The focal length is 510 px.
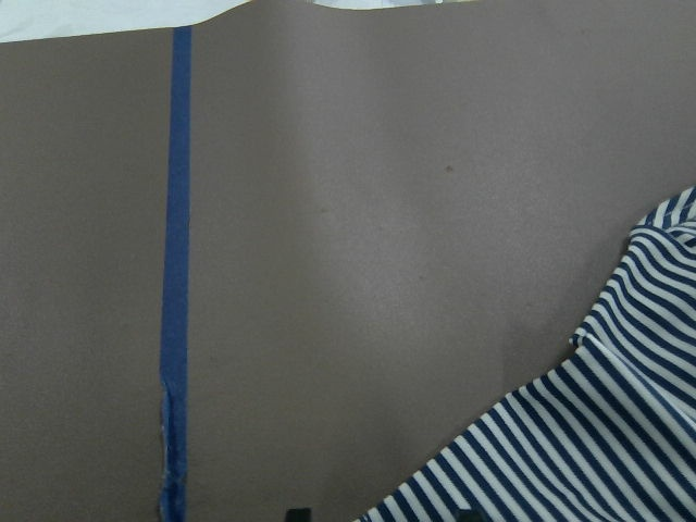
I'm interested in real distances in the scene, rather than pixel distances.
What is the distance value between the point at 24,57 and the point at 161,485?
0.235 meters

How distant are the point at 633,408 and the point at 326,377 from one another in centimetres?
10.3

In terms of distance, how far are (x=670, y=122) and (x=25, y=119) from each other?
31.3 cm

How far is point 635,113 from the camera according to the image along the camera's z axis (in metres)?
0.247

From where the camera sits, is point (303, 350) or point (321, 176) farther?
point (321, 176)

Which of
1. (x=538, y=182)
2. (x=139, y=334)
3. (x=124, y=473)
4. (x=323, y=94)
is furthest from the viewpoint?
(x=323, y=94)

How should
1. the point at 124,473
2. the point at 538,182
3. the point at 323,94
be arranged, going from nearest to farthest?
the point at 124,473 < the point at 538,182 < the point at 323,94

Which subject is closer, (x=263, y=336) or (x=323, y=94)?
(x=263, y=336)

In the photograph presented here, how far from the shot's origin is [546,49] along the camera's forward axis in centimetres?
26.8

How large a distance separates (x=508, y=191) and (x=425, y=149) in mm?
42

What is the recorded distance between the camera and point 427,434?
6.89 inches

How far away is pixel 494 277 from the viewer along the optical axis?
204 mm

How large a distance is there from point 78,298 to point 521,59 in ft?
0.788

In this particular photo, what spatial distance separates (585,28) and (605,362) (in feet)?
0.659

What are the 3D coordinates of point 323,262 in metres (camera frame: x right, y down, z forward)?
(-0.010, -0.001, 0.207)

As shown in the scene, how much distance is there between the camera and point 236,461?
17.1cm

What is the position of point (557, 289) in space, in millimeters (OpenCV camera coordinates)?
(83, 10, 202)

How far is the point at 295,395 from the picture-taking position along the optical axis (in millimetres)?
181

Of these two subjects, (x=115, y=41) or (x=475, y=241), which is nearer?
(x=475, y=241)

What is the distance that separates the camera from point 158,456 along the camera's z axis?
171 mm

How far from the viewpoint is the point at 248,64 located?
0.261 m

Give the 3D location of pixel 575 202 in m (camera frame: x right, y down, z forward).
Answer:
(0.100, -0.027, 0.222)

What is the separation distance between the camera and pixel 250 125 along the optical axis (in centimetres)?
24.2
